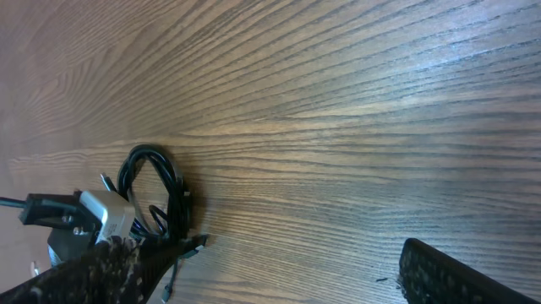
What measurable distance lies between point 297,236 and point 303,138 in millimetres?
87

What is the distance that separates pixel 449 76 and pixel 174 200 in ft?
0.898

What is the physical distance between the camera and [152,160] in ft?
1.069

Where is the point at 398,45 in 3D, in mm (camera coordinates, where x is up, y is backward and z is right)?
(64, -166, 79)

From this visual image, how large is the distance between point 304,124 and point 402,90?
0.072m

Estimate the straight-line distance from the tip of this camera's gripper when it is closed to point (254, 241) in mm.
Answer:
182

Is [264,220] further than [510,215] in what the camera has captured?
Yes

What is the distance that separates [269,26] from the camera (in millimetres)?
212

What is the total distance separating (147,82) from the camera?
1.032 ft

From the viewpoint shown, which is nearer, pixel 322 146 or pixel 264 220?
pixel 322 146

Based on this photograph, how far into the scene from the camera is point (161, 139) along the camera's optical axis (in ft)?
1.050

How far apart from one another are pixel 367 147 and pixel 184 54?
19.6 centimetres

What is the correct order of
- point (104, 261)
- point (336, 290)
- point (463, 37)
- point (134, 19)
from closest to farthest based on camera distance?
point (104, 261)
point (463, 37)
point (336, 290)
point (134, 19)

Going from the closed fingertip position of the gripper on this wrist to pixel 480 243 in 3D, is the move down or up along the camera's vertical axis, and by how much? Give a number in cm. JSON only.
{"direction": "down", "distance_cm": 2.1}

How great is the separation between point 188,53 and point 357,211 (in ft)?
0.693

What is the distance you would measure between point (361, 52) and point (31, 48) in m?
0.593

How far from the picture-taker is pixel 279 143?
0.750ft

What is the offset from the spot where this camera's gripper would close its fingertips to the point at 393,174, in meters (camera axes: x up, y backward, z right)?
(0.019, -0.087, 0.084)

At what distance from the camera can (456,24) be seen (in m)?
0.148

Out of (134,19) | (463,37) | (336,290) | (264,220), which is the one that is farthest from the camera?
(134,19)

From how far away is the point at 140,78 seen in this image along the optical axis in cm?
32.1

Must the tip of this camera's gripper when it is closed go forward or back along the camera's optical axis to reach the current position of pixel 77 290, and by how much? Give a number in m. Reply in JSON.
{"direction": "back", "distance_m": 0.026}

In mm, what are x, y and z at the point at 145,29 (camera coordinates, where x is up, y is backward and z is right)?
(132, -298, -134)

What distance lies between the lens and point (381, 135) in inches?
7.15

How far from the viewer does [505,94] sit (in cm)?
14.2

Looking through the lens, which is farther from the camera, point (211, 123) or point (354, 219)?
point (211, 123)

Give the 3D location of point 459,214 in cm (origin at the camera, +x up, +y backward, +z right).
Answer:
(-3.9, -16.5, 11.6)
